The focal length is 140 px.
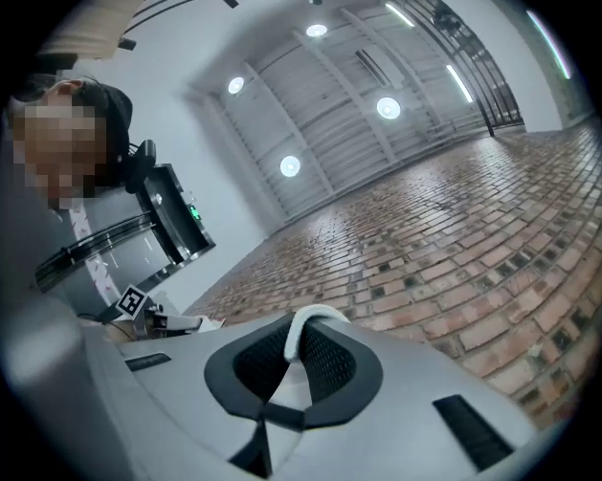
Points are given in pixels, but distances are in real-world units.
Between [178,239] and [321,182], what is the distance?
378.5 centimetres

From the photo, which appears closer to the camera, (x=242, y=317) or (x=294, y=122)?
(x=242, y=317)

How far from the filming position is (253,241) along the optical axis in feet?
11.632

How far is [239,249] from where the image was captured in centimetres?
309.5

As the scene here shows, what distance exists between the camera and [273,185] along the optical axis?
4.529 meters

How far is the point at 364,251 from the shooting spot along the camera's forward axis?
0.726 m

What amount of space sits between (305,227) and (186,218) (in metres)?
2.240

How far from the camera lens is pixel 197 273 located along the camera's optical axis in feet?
6.965

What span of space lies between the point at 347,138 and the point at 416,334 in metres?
4.583

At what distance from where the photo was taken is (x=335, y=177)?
3975 mm

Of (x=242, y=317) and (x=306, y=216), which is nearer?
(x=242, y=317)

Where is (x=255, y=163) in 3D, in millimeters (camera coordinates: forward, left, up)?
(4354, 1530, 2583)

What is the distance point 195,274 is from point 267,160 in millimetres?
3911

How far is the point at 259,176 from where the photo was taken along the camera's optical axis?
436.2 centimetres

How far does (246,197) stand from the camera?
389.9 cm

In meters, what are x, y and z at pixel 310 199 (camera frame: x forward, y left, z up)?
(4.350, -0.295, 1.271)

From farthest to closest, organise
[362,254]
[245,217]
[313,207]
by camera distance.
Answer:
1. [313,207]
2. [245,217]
3. [362,254]

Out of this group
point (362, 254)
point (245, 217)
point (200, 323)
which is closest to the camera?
point (200, 323)

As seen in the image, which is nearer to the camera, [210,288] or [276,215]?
[210,288]

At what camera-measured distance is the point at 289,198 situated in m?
4.531

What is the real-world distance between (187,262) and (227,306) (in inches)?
63.96

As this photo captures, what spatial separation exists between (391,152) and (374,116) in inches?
44.10

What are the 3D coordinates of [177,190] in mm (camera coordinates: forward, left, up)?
(2157, 2330, 937)
